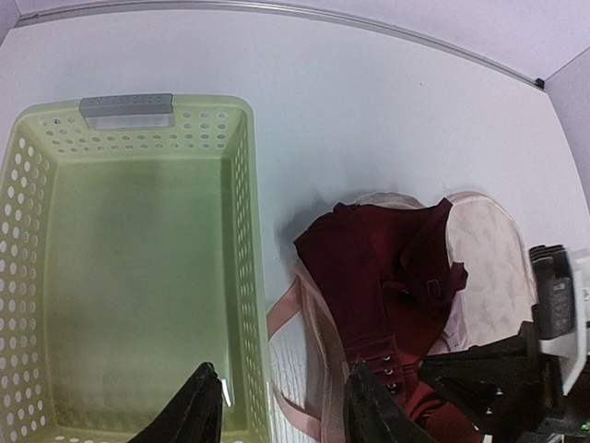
Operator: side-to-side offset of the basket at pixel (132,283) from fingertips
Robot: 5.4in to the left
Operator: side-to-side offset of the dark red garment at pixel (375,260) from fingertips
Robot: 3.0in to the right
Operator: If the gripper moves 3in in the direction it points, is it still short of the basket at pixel (132,283), or not?
Robot: yep
Operator: Is the dark red garment at pixel (375,260) beyond where the jaws end up after a 12in advance along their pointing direction?
Robot: nope
